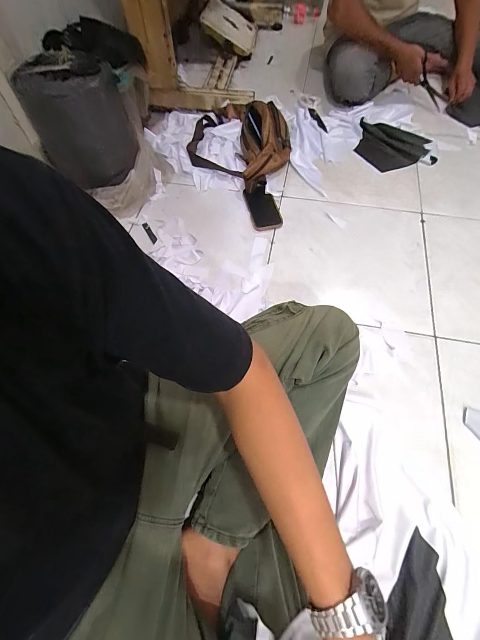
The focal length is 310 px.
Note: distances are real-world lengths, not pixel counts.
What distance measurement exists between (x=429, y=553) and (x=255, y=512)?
0.984 feet

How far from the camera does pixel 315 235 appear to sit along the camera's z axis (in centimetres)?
84.8

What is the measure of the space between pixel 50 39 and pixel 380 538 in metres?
1.45

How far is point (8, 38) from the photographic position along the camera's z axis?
80.0 cm

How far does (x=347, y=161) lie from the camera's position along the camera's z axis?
1.03 m

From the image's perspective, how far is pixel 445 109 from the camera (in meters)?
1.12

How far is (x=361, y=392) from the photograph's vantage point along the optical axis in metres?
0.64

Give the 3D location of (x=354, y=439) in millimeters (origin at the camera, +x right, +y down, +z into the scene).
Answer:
(213, 221, 580)

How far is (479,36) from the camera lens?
1070 mm

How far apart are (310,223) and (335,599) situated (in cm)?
80.6

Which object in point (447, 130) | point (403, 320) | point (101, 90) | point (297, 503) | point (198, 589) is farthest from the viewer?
point (447, 130)

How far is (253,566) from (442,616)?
0.30 m

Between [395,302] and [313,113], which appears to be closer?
[395,302]

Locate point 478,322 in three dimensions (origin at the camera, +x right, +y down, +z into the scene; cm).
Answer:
(54.2, 0.6, 71.1)

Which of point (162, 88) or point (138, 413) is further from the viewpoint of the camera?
point (162, 88)

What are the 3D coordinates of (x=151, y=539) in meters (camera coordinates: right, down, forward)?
(-0.115, 0.283, 0.403)

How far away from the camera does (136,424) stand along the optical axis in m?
0.46

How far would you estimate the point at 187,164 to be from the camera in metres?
1.03

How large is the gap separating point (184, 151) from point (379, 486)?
106.9 centimetres

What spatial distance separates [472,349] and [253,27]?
190.2cm

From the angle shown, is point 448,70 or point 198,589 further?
point 448,70

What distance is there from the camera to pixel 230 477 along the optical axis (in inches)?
18.74

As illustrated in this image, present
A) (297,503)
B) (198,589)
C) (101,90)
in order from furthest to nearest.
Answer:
(101,90) → (198,589) → (297,503)
